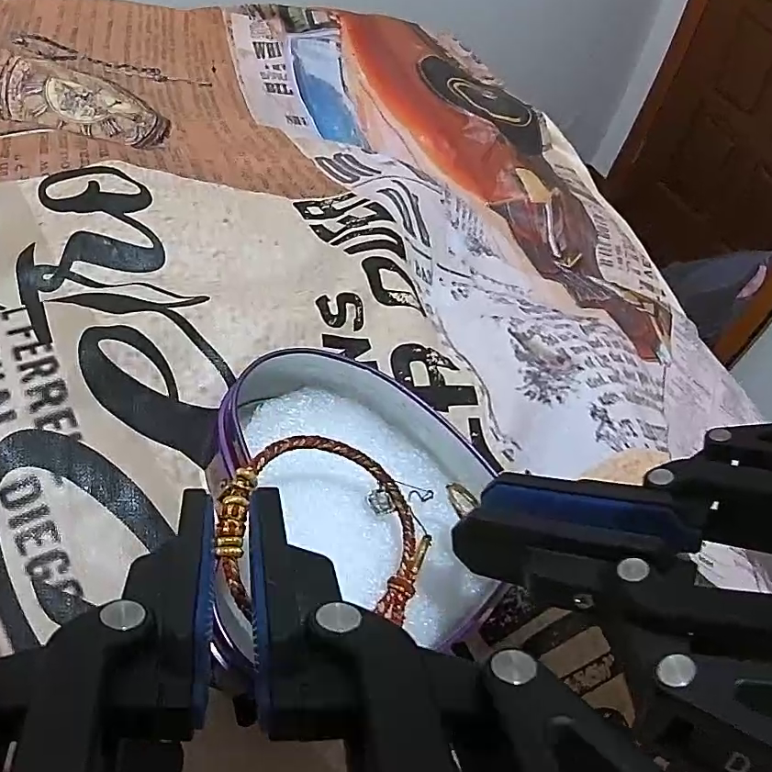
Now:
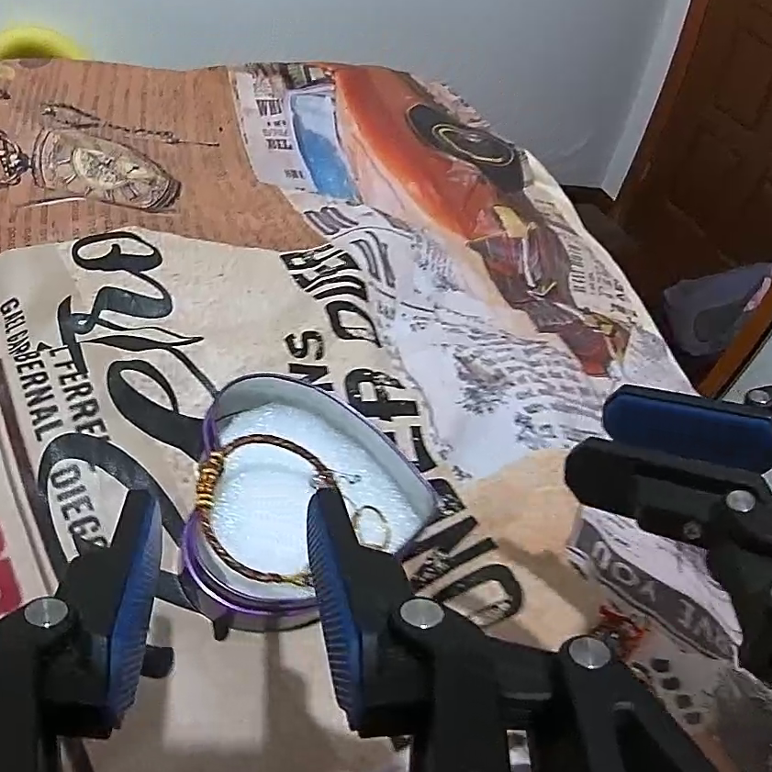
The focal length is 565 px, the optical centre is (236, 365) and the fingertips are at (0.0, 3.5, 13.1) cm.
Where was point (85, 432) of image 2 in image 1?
[48, 428]
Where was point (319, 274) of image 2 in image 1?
[345, 226]
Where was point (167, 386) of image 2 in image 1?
[161, 362]
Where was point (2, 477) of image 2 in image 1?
out of view
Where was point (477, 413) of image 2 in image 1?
[544, 403]
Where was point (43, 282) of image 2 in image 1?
[1, 227]
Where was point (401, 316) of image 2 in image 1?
[439, 280]
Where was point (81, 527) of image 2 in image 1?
[43, 567]
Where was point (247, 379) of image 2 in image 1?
[278, 356]
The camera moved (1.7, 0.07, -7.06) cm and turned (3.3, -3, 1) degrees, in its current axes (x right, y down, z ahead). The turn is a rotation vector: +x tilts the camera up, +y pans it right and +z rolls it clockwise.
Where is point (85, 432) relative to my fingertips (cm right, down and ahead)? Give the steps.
Same point in image 1: (48, 428)
Lens distortion: small
Without the rotation = (48, 428) rotated by (-3.3, 3, -1) degrees = (80, 463)
Shift in y = 463 - 432 = 31 px
Pixels from centre = 463 - 365 = 98 px
Depth = (focal length * move down - pixels from centre * move ahead) / shift = (565 * 0.07 - 98 * (-7.06)) / 31 = (39.55 - (-691.88)) / 31 = 731.43 / 31 = 23.6 cm
Right of the camera ~ -6.5 cm
Down from the camera ~ 2.9 cm
Offset = (right, down, depth) - fingertips = (-6.5, 2.9, 23.6) - (0.0, 3.5, 13.1) = (-6.5, -0.6, 10.5) cm
If I closed now, would that point be between the fingertips? no
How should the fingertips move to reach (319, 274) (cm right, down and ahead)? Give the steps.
Same point in image 1: (345, 226)
Lens distortion: small
Without the rotation = (345, 226) rotated by (-3.3, 3, -1) degrees = (372, 257)
Shift in x = 372 - 319 = 53 px
Pixels from centre = 372 - 236 = 136 px
Depth = (focal length * move right - pixels from centre * move ahead) / shift = (565 * 1.7 - 136 * (-7.06)) / 53 = (960.5 - (-960.16)) / 53 = 1920.66 / 53 = 36.2 cm
Right of the camera = (x - centre x) * depth / focal length = (319 - 236) * 36.2 / 565 = 5.3 cm
Down from the camera = (y - centre y) * depth / focal length = (274 - 365) * 36.2 / 565 = -5.8 cm
Offset = (right, down, depth) - fingertips = (5.3, -5.8, 36.2) - (0.0, 3.5, 13.1) = (5.3, -9.3, 23.1) cm
If I closed now, would that point be between the fingertips? no
